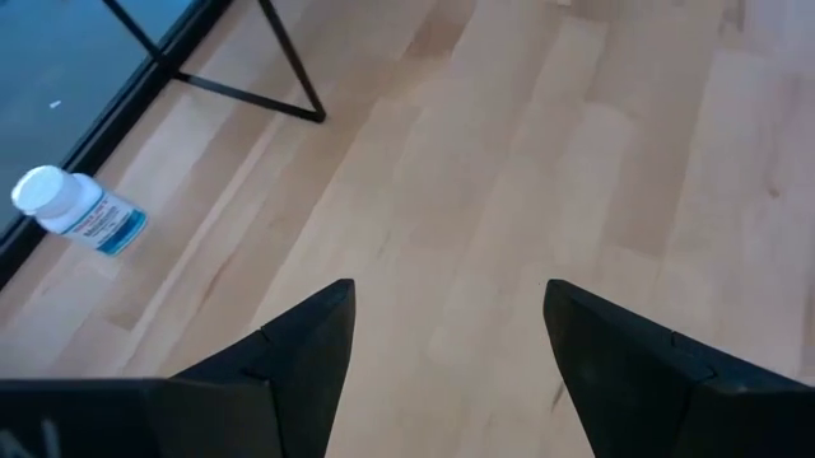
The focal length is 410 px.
If I wanted my jaws lined up with the small bottle, how far would I slide sideways in cm? Tell me briefly.
27.8cm to the left or so.
Tell the distance of the fingers tips to the white cap. (Unit: cm) Tell me briefly.
About 35.8cm straight-line.
How far away along the pointing direction is the small bottle from the gripper fingertips in cm? Tell me briefly.
21.6cm from the fingertips.
